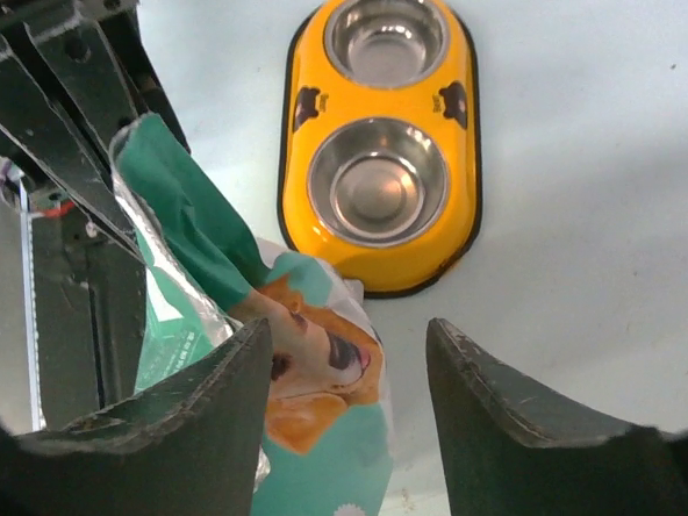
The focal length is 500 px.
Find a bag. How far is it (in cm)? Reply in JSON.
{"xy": [327, 417], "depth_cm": 23.3}
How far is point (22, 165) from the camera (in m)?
0.224
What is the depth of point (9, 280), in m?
0.524
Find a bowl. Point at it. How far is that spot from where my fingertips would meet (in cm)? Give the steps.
Where the fingertips would meet: pixel (348, 327), depth ≈ 14.9 cm
Bowl: pixel (385, 26), depth ≈ 57.4 cm
Ahead = object depth - fingertip depth = 57.4 - 14.9 = 42.5 cm
Right of the fingertips ≈ 4.1 cm
Down from the fingertips ≈ -29.8 cm
Total distance = √(ahead² + right² + down²) = √(42.5² + 4.1² + (-29.8)²) = 52.1 cm
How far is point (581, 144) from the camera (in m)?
0.544
